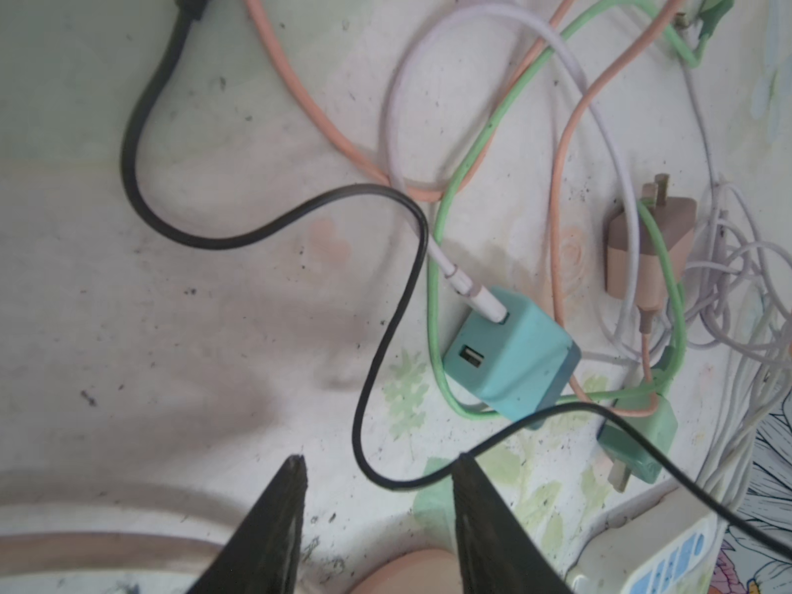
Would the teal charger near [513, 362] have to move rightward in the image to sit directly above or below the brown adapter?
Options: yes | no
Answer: yes
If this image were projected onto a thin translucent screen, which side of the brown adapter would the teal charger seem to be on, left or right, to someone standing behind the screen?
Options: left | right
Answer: right
